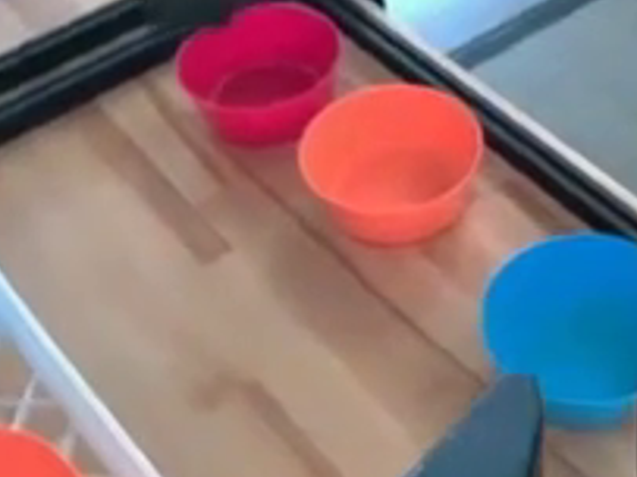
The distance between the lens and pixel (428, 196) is 70 centimetres.
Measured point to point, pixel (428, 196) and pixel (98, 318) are 23 centimetres apart.
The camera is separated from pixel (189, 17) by 53 centimetres.
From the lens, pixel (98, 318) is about 68 centimetres away.
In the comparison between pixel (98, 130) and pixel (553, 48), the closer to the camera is pixel (98, 130).
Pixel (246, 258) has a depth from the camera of 69 centimetres.
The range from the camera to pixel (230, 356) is 64 centimetres.
